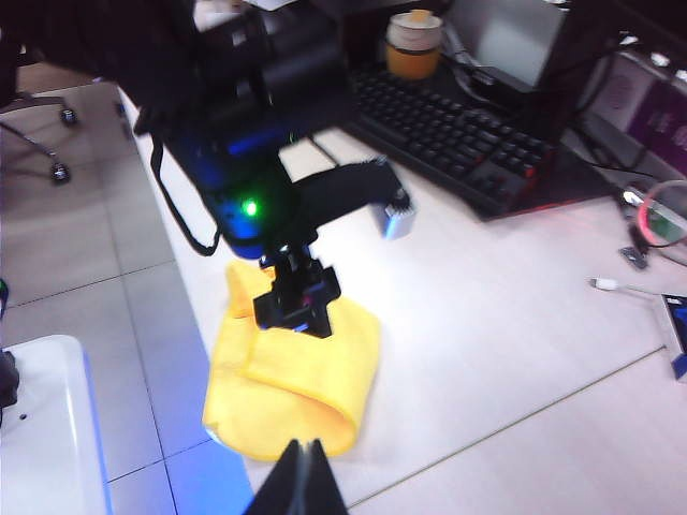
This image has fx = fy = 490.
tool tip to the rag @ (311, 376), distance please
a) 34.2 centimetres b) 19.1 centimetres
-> a) 34.2 centimetres
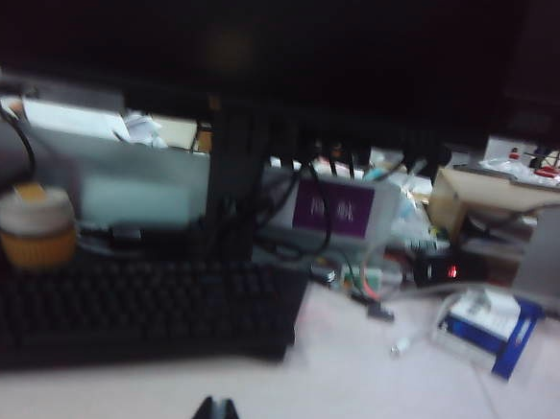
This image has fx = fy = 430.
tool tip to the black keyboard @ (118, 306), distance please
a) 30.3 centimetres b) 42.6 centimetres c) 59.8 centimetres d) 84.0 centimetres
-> b) 42.6 centimetres
